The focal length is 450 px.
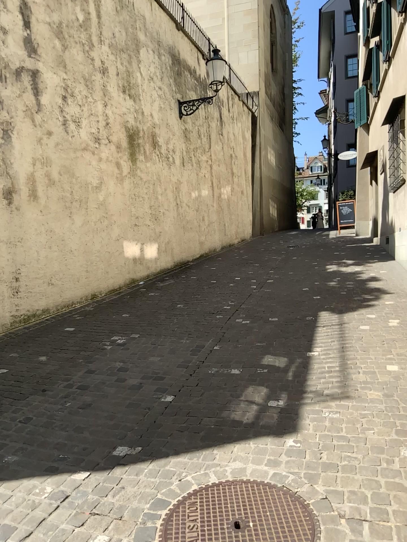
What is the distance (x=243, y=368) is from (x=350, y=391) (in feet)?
3.30

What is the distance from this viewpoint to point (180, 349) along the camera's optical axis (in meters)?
4.71

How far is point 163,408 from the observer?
3.37 m

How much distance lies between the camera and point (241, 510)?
2.19 meters

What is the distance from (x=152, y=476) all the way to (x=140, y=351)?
224 centimetres

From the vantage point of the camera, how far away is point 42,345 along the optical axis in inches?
197

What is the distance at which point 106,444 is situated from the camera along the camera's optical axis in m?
2.88

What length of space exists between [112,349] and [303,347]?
1976 mm

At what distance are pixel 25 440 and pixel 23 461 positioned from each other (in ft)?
0.83

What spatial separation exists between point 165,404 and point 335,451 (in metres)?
1.34

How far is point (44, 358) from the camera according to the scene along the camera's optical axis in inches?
179

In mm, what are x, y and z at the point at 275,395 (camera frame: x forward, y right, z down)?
(3408, 536, 953)

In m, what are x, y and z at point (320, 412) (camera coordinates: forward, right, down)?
(3.07, 0.78, 0.97)

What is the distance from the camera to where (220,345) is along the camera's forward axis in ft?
15.6

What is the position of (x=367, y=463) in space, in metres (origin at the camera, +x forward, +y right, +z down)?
(2.46, 0.88, 1.06)

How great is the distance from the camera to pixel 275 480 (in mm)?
2389

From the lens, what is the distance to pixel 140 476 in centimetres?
252

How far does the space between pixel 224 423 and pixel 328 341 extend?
6.10 ft
